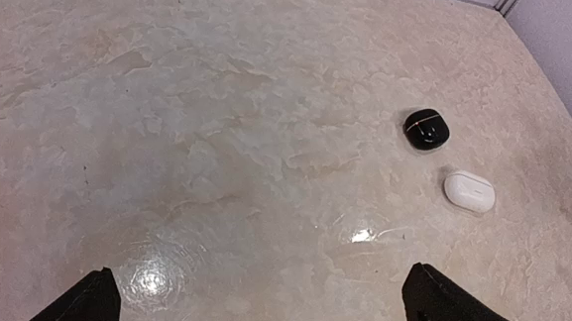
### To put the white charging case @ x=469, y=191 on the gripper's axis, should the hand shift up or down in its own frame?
Down.

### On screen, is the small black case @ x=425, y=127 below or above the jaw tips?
Above.

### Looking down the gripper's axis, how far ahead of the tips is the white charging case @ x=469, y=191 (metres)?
Approximately 0.178 meters.

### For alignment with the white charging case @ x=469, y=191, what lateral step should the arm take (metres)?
0.216 meters right.

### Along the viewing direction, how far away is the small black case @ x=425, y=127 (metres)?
Approximately 0.341 meters.

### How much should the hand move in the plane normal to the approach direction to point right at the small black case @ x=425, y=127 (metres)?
0.179 meters right / 0.071 meters down.

